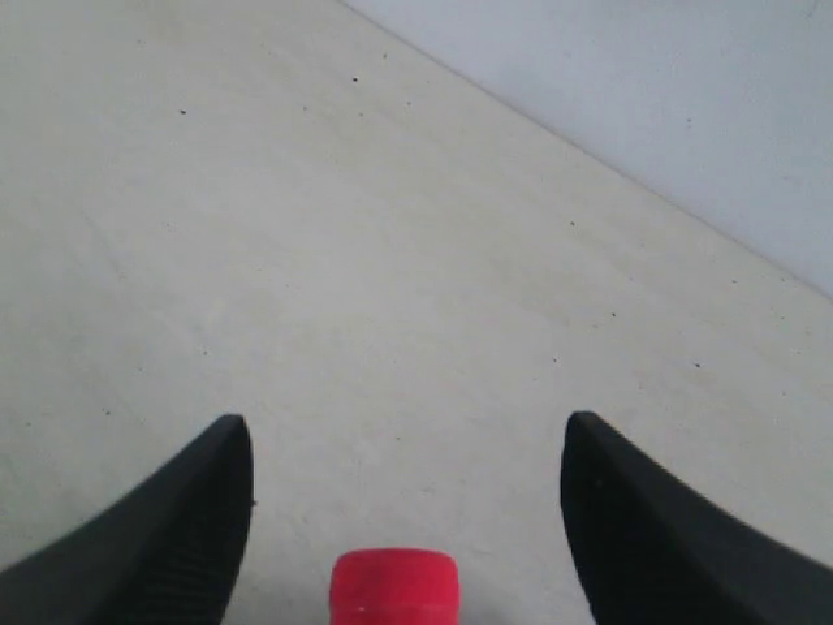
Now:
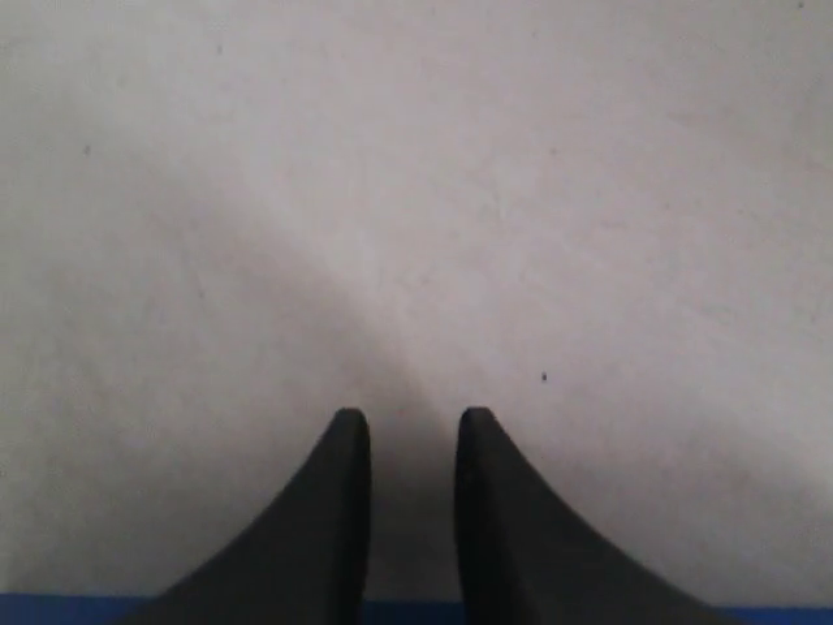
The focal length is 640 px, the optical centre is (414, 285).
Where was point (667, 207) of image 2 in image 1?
[475, 499]
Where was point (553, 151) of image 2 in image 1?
[412, 457]
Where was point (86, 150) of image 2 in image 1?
[131, 433]
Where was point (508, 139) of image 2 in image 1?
[386, 447]
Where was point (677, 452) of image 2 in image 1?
out of view
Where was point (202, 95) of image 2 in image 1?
[208, 404]
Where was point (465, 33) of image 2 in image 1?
[370, 380]
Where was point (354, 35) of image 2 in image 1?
[305, 375]
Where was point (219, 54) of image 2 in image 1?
[223, 379]
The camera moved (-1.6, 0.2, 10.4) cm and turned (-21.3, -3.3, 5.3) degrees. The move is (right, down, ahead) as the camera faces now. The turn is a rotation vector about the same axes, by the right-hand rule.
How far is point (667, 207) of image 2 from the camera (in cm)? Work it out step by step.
In image 1: (475, 499)
Lens distortion: small
Without the rotation = (475, 499) rotated by (21.3, 3.3, -5.3) degrees = (517, 247)
Shift in x = 517 - 667 = -150 px
Pixels from centre = 517 - 414 = 103 px
Depth = (focal length * move right - pixels from centre * move ahead) / shift = (640 * (-1.6) - 103 * 10.4) / (-150) = (-1024 - 1071.2) / (-150) = -2095.2 / (-150) = 14.0 cm
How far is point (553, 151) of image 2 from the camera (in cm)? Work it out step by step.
In image 1: (412, 457)
Lens distortion: small
Without the rotation = (412, 457) rotated by (21.3, 3.3, -5.3) degrees = (453, 213)
Shift in x = 453 - 553 = -100 px
Pixels from centre = 453 - 414 = 39 px
Depth = (focal length * move right - pixels from centre * move ahead) / shift = (640 * (-1.6) - 39 * 10.4) / (-100) = (-1024 - 405.6) / (-100) = -1429.6 / (-100) = 14.3 cm
